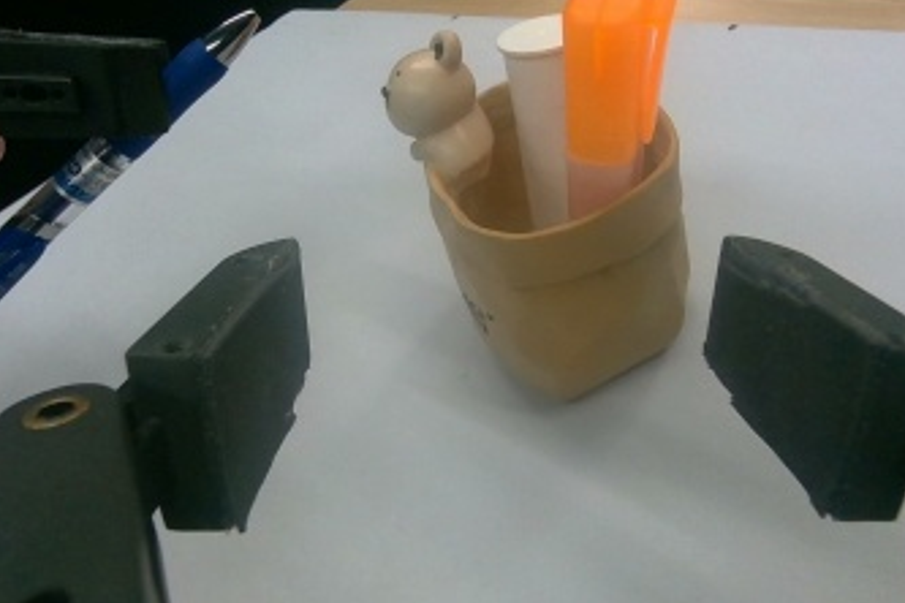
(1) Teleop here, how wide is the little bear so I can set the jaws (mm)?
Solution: In reality, the little bear is 24 millimeters wide.
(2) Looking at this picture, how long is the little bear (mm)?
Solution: Based on the photo, the length of the little bear is estimated at 38 millimeters.
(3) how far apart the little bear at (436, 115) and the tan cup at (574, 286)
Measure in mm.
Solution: Going straight from the little bear at (436, 115) to the tan cup at (574, 286) covers 60 millimeters.
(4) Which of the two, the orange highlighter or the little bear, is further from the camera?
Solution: As for the orange highlighter and the little bear, the farther away is the little bear.
